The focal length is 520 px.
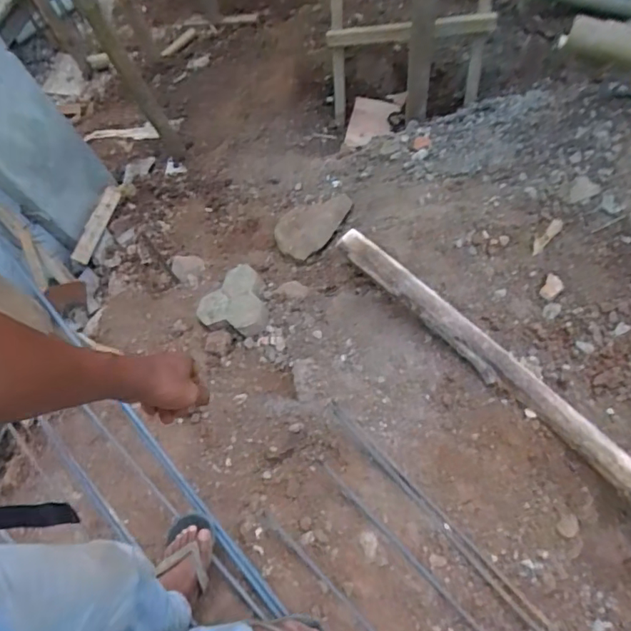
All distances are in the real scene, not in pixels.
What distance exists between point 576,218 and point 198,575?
1075mm

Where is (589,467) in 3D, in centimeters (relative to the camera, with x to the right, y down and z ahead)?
(52.8, 29.4, 100.8)

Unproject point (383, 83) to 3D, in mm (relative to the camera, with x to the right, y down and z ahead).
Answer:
(257, -875, 1971)

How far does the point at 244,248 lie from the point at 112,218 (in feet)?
2.061

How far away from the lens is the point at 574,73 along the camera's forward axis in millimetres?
1662

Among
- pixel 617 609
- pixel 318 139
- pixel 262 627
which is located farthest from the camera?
pixel 318 139

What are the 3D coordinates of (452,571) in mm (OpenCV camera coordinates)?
(260, 487, 995)

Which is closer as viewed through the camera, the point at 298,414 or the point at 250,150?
the point at 298,414

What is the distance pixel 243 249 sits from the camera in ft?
5.566

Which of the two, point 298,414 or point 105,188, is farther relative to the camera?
point 105,188

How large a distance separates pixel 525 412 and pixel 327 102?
1.487 m

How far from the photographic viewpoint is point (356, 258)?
1.127 m

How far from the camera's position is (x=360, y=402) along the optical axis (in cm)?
113.4

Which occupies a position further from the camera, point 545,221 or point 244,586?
point 545,221

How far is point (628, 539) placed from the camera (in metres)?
1.086

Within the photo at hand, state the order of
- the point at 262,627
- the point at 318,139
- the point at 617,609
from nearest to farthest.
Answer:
1. the point at 262,627
2. the point at 617,609
3. the point at 318,139

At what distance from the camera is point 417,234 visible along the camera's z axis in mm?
1244

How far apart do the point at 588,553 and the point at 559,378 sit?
1.257 feet

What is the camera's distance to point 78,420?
158.5cm

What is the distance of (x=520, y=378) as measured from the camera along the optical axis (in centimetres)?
101.0

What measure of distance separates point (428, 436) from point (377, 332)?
0.261m

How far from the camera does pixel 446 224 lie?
1.239 m

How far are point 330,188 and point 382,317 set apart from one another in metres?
0.594
